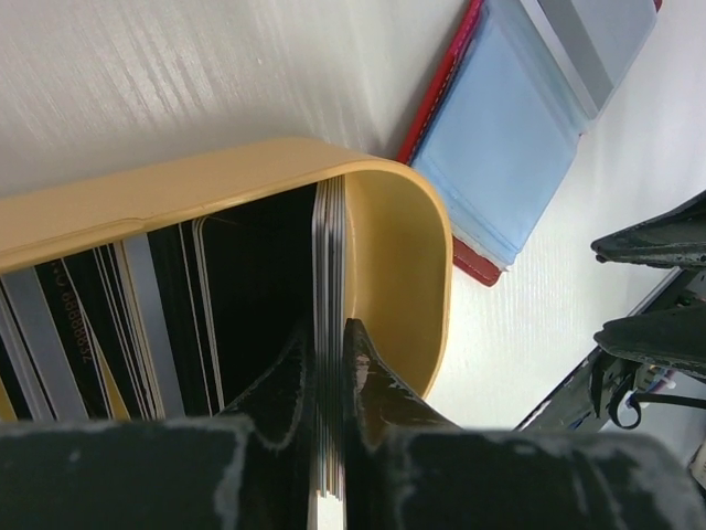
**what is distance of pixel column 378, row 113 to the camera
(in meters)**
0.160m

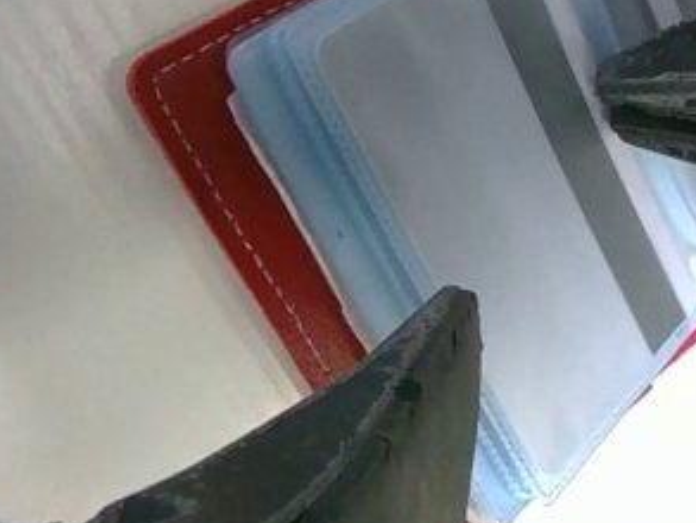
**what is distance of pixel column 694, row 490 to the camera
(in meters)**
0.216m

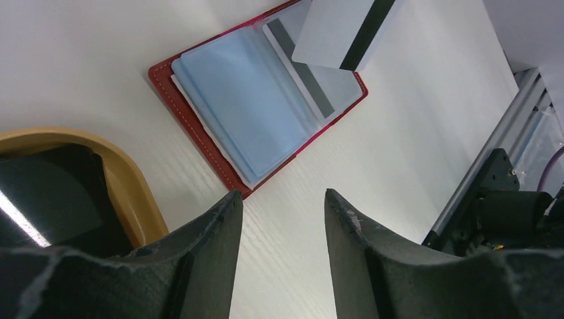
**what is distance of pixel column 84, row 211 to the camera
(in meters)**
0.140m

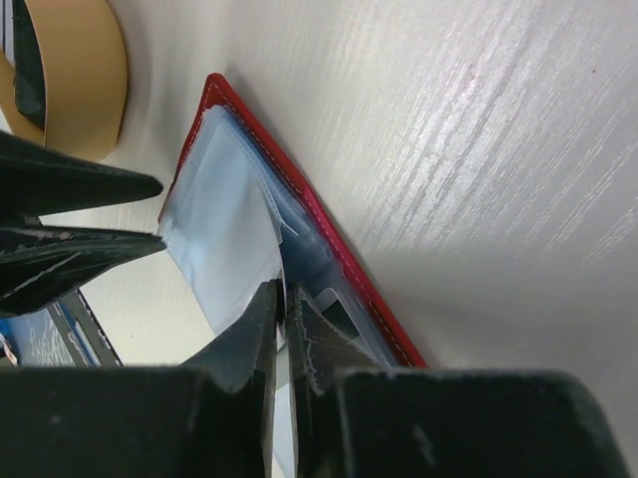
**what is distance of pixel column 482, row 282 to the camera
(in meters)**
0.114m

